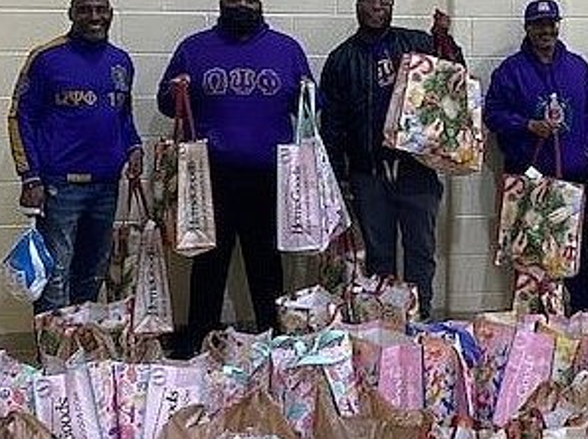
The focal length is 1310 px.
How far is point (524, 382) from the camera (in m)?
3.035
